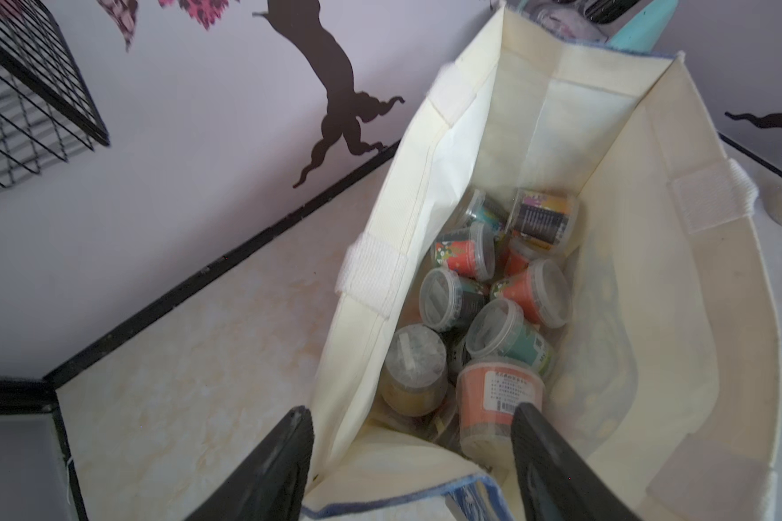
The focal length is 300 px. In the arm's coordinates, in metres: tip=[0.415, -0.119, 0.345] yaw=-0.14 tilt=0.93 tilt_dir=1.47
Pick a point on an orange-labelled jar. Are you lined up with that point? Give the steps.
Orange-labelled jar: pixel (499, 396)
Going straight down, the gripper lands at: (419, 416)
Offset right in the image ≈ 0.070 m
Offset up in the image ≈ 0.015 m
Image right, in the arm's axes = (cos(yaw), sin(yaw)) = (cos(-0.14), sin(-0.14)) = (0.990, -0.140)
Image up, in the arm's axes = (-sin(yaw), cos(yaw)) = (0.140, 0.990)
Move = offset right × image right + offset up × image up = 0.070 × (0.990, -0.140) + 0.015 × (0.140, 0.990) = (0.071, 0.005) m
New position = tip + move = (0.415, -0.119) + (0.071, 0.005) = (0.486, -0.114) m
Length of the move = √(0.071² + 0.005²) = 0.071 m
Lined up (within 0.02 m)? 0.071 ≥ 0.02, so no
